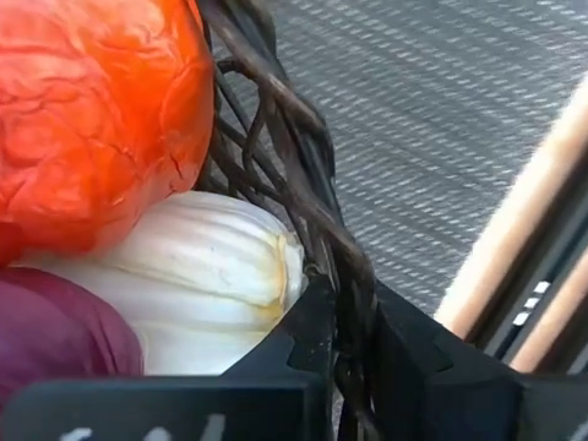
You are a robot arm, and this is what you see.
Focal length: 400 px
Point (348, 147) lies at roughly 8.3 inches from the camera.
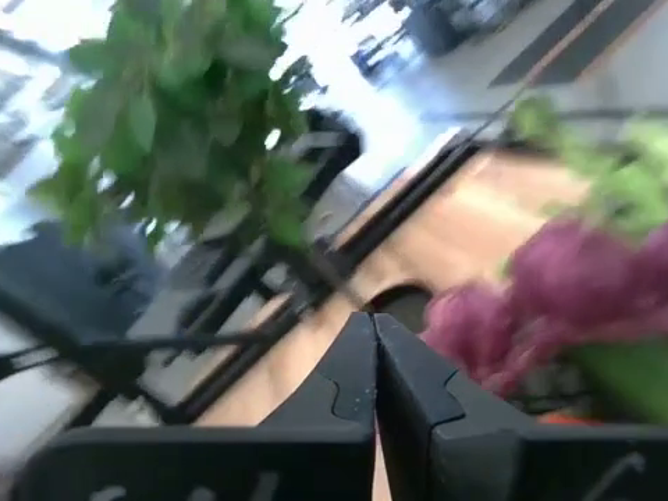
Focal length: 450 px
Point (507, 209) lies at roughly 24.2 inches from the camera.
